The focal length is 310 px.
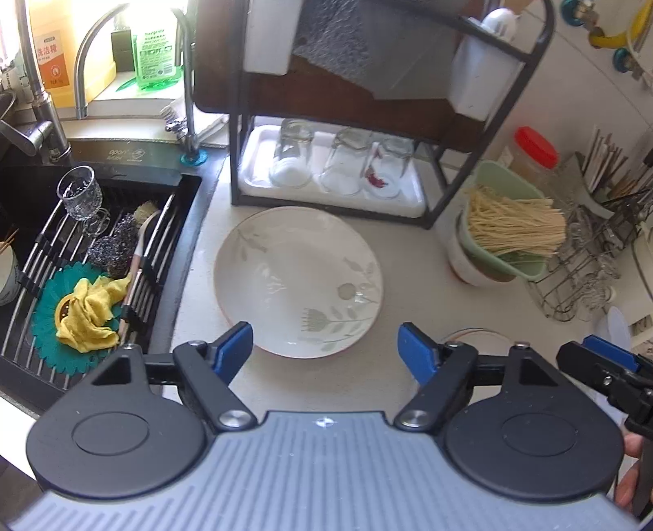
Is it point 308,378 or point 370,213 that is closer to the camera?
point 308,378

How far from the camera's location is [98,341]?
31.7 centimetres

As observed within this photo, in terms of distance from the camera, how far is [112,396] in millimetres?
58

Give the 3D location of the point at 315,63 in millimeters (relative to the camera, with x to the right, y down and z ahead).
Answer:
(-11, -190, 260)

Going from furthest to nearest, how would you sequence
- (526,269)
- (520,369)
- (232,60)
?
(526,269) → (232,60) → (520,369)

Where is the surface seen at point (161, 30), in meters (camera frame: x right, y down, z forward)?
(-0.273, -0.374, 0.346)

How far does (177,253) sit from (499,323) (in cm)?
45.0

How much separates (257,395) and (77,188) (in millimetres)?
405

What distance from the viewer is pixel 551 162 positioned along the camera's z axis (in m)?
0.394

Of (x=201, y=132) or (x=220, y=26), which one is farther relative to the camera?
(x=201, y=132)

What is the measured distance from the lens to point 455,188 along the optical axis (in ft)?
1.227

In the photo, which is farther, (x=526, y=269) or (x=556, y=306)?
(x=556, y=306)

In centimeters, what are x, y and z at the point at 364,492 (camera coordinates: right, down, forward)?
(0.6, 4.0, 4.0)

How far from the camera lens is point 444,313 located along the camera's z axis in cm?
37.9

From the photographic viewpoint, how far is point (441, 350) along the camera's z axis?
0.101 meters

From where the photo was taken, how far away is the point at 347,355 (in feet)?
1.064

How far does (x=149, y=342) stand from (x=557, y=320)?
61.5cm

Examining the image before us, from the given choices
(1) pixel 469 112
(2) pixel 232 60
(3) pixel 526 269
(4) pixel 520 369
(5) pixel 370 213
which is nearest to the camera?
(4) pixel 520 369

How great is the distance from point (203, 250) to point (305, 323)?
152 millimetres

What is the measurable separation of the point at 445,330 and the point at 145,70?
0.645 metres

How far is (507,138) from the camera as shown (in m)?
0.453

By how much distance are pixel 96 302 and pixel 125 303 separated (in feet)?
0.252

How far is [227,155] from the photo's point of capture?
1.473 ft
